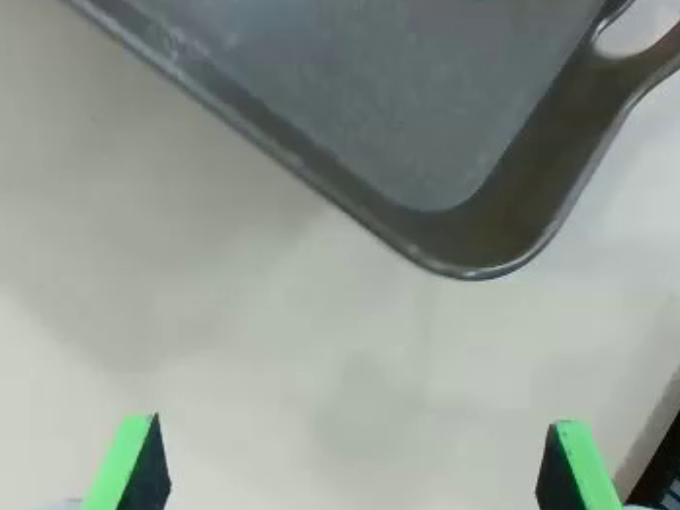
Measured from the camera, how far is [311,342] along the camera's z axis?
0.262 meters

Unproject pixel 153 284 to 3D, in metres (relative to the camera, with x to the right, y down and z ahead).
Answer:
(-0.070, 0.011, 0.256)

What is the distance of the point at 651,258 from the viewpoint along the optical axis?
0.289m

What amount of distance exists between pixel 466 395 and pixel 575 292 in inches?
2.53

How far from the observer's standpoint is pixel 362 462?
259 millimetres

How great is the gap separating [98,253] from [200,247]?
3.9cm

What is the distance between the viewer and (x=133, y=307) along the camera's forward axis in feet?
0.833

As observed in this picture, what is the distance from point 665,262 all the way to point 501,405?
10.1cm

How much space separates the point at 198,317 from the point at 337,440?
0.229ft

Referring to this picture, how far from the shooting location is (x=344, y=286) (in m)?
0.267

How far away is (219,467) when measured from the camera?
0.251 metres

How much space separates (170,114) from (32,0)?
82 mm

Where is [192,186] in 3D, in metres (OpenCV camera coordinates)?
(-0.057, -0.026, 0.263)

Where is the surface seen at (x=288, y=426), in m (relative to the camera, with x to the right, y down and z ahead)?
(-0.019, 0.064, 0.257)

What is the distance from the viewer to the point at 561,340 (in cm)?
27.7

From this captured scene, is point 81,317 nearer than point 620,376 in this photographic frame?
Yes

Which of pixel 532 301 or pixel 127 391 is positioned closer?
pixel 127 391

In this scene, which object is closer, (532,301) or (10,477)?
(10,477)

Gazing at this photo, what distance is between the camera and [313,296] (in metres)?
0.265

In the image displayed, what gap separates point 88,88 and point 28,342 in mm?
102

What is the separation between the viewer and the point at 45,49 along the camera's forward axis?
0.856 feet
